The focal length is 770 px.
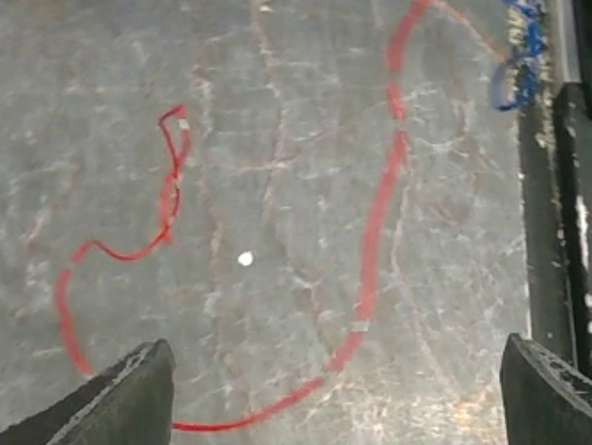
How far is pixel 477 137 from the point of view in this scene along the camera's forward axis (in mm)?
439

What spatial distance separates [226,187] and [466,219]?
5.14 inches

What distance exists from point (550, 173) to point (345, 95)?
0.130 m

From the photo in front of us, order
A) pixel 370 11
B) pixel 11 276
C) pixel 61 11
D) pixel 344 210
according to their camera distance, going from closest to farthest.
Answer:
1. pixel 11 276
2. pixel 344 210
3. pixel 61 11
4. pixel 370 11

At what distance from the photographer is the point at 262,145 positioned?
0.419 m

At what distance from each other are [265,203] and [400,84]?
11.3cm

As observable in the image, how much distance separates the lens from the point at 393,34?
0.462 meters

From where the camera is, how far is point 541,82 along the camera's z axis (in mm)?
468

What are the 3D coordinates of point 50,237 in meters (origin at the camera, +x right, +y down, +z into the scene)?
(-0.119, 0.008, 0.381)

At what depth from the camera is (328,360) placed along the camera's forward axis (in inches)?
14.66

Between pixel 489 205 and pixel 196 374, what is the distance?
0.184m

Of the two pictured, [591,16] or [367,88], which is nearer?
[367,88]

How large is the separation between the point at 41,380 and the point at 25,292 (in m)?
0.043

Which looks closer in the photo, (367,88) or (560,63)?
(367,88)

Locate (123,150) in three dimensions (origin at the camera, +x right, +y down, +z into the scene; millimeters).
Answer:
(-89, -37, 407)

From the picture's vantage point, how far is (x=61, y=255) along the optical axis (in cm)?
37.8

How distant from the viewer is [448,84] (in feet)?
1.484

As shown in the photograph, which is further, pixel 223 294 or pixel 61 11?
pixel 61 11

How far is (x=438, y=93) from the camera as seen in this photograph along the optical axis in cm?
44.8

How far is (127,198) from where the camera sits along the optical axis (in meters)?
0.396

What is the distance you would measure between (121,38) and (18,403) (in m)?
0.205

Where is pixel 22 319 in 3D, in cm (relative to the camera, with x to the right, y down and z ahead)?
(-12.7, 4.5, 36.3)

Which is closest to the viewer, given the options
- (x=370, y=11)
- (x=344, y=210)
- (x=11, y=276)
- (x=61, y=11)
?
(x=11, y=276)
